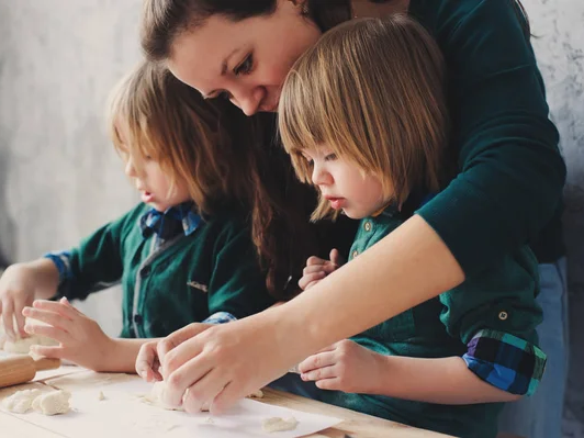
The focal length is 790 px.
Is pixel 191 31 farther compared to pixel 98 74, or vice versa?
pixel 98 74

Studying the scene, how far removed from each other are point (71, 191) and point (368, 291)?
5.89ft

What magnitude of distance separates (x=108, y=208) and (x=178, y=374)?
1.52 metres

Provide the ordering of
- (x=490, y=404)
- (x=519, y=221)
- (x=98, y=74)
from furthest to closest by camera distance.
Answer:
(x=98, y=74), (x=490, y=404), (x=519, y=221)

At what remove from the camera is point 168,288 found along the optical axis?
144 cm

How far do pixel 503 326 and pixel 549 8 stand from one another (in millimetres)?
619

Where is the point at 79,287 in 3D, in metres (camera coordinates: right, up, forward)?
(-0.45, -0.14, 1.66)

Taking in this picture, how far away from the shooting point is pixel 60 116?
2500 millimetres

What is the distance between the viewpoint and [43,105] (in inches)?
101

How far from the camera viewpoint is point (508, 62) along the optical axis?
1.05 metres

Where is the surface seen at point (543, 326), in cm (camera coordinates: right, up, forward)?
(41, -18, 129)

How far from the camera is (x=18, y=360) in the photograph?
1.10 meters

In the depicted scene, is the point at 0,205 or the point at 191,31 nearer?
the point at 191,31

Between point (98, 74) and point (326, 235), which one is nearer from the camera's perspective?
point (326, 235)

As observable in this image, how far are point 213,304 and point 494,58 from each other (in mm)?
618

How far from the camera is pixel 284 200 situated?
1.40 metres

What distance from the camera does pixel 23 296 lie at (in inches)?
57.6

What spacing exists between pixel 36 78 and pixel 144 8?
1.50 m

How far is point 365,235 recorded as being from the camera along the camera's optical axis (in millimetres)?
1166

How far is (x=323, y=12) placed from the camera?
1.23 meters

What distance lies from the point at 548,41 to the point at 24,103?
6.06 ft

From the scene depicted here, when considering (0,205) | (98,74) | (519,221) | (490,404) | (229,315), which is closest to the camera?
(519,221)

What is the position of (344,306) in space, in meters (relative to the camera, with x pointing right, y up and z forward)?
(0.06, -0.10, 0.88)
